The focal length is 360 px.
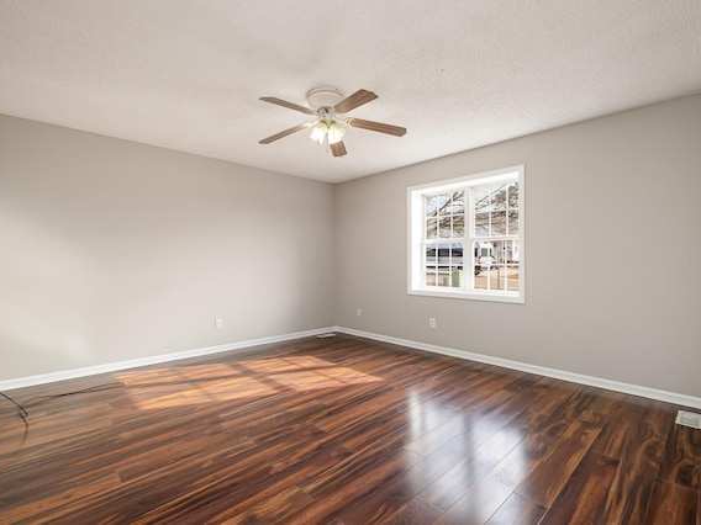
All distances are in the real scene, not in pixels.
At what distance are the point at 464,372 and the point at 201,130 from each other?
3.78m

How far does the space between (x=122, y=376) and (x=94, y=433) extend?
1.34 m

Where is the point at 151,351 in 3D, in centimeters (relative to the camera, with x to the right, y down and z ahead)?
(-236, 106, 416)

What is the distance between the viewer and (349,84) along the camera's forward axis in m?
2.72

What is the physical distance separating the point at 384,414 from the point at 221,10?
9.49ft

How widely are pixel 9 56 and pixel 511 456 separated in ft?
13.7

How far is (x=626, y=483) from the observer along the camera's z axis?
76.8 inches

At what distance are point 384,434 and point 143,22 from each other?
2991 mm

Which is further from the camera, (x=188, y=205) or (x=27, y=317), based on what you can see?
(x=188, y=205)

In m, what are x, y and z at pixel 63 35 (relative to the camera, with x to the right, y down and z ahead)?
(-1.75, -1.39, 2.13)

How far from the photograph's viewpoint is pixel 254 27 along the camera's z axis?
6.81 ft

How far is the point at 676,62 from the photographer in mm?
2465

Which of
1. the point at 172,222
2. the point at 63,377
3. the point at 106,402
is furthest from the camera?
the point at 172,222

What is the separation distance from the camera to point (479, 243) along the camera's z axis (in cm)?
450

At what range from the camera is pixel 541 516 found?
1.69 metres

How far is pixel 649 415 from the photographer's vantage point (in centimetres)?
277

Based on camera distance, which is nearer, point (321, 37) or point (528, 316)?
point (321, 37)

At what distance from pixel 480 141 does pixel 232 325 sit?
392 centimetres

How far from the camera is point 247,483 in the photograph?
1935mm

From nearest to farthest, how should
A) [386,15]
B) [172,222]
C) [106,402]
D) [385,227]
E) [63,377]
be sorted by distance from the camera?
[386,15] < [106,402] < [63,377] < [172,222] < [385,227]

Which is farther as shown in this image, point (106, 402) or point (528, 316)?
point (528, 316)

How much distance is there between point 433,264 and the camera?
5.03m

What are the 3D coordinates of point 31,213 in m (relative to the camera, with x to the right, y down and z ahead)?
(-3.13, -0.48, 3.44)
